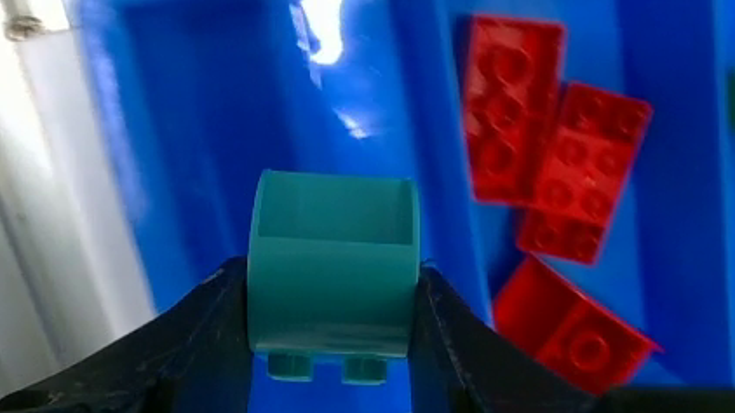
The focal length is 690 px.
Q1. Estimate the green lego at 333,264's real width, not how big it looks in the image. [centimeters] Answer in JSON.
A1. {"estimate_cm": 3.2}

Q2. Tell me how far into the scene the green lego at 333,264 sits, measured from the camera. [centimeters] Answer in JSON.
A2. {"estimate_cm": 12.8}

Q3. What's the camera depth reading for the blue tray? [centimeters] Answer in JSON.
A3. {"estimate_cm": 24.1}

